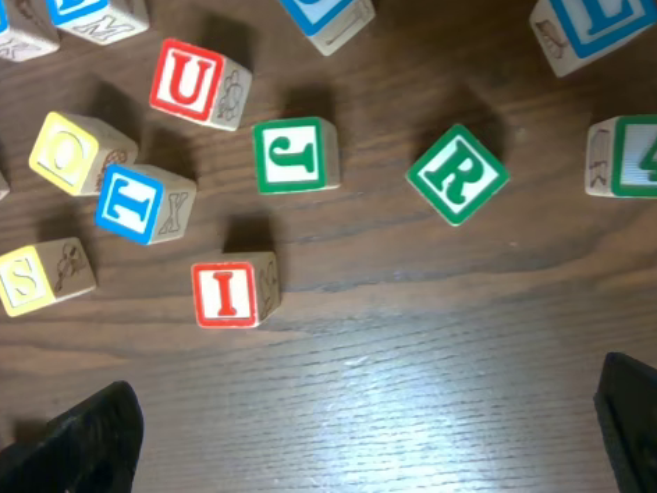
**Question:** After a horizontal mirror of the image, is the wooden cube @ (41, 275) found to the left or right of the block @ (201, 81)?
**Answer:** right

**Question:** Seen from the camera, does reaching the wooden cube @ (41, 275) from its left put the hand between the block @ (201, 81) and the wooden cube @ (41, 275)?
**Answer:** no

